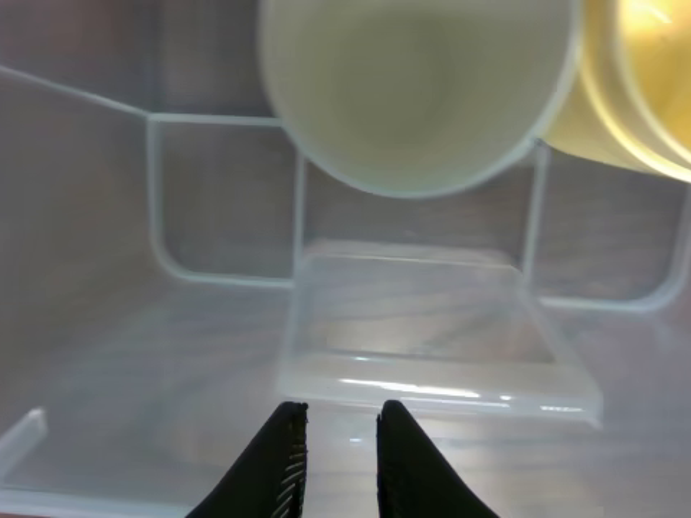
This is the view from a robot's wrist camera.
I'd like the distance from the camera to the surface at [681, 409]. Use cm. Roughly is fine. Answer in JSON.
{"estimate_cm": 23}
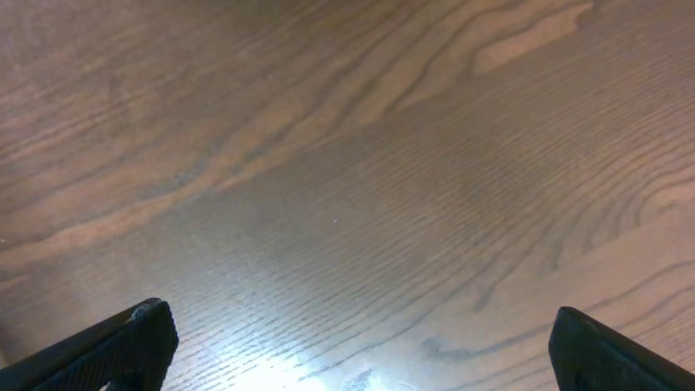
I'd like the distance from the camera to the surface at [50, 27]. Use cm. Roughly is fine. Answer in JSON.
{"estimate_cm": 28}
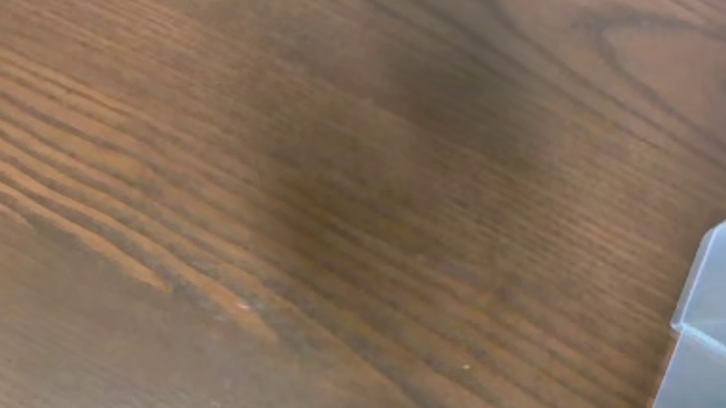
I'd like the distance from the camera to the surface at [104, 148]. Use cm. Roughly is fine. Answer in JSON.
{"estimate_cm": 31}
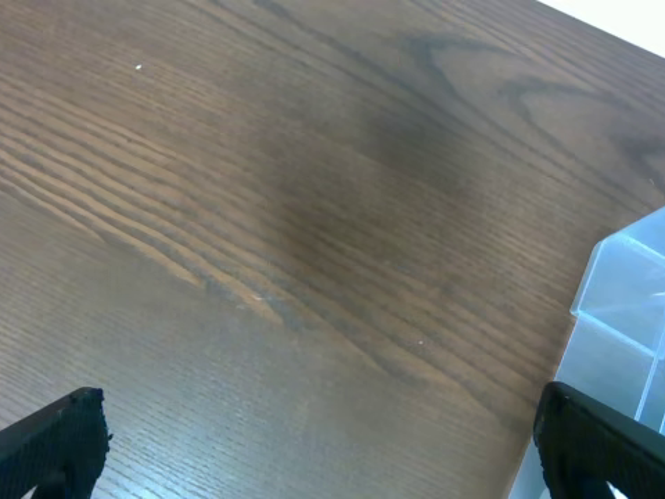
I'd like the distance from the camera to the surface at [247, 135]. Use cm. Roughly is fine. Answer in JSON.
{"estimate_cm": 33}
